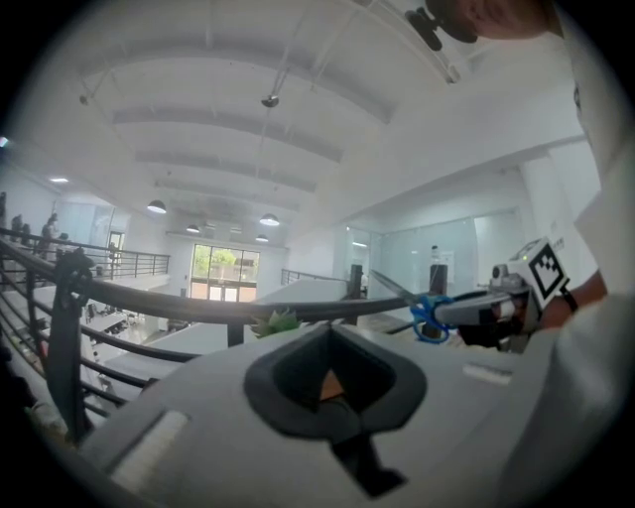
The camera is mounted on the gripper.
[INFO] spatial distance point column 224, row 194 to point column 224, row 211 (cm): 113
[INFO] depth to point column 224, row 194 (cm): 399
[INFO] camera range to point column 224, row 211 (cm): 489
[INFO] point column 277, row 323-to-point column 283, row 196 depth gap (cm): 413
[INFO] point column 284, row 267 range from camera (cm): 562
